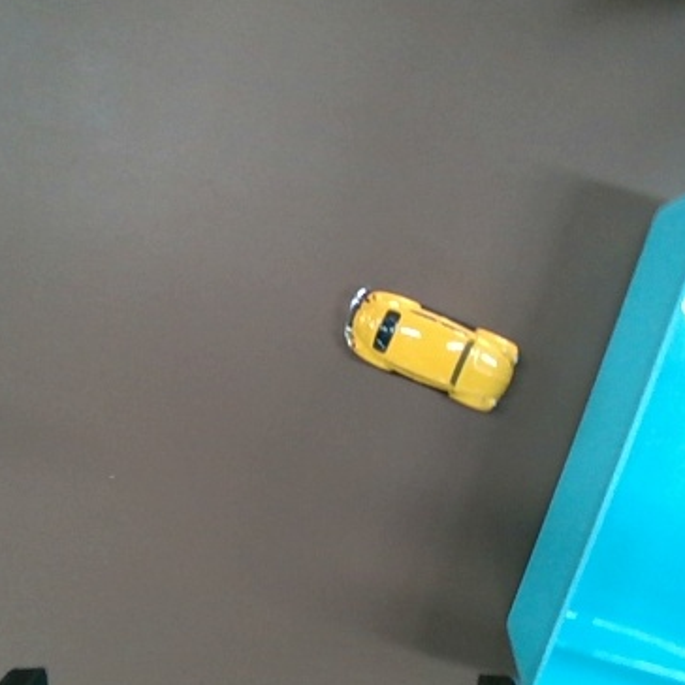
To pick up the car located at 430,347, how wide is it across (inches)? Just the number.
1.6
